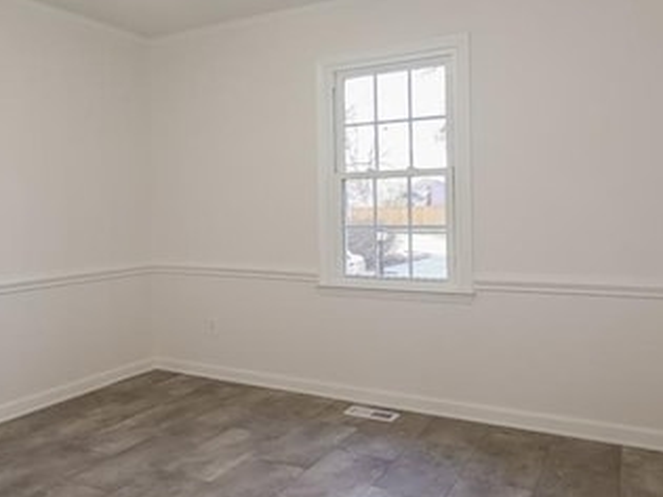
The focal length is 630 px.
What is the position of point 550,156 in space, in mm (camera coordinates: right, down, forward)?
(1194, -523, 3631)

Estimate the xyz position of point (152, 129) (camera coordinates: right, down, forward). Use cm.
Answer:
(-145, -96, 485)

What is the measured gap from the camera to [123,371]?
4638 mm

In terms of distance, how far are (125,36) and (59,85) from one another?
2.63 ft

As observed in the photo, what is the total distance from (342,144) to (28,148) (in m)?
2.07

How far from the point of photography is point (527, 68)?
3.64 metres

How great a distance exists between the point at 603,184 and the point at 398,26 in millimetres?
1512

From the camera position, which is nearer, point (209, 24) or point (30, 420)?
point (30, 420)

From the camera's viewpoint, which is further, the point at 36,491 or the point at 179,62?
the point at 179,62

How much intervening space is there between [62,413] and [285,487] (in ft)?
5.62

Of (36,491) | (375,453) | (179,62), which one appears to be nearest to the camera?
(36,491)

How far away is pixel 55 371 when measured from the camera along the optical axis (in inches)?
160

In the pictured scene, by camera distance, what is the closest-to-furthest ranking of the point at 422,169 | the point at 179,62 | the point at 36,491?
1. the point at 36,491
2. the point at 422,169
3. the point at 179,62

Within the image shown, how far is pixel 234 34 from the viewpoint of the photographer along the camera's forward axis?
4.47 metres

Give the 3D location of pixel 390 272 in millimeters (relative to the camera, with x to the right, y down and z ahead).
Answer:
(357, 142, 4137)

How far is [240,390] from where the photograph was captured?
4441 millimetres

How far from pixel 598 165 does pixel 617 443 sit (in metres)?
1.46

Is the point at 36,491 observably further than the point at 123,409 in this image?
No

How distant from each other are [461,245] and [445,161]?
523 mm

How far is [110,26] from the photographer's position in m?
4.37

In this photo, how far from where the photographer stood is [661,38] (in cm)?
335

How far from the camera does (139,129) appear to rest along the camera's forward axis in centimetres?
476

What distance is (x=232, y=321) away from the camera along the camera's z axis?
466 centimetres
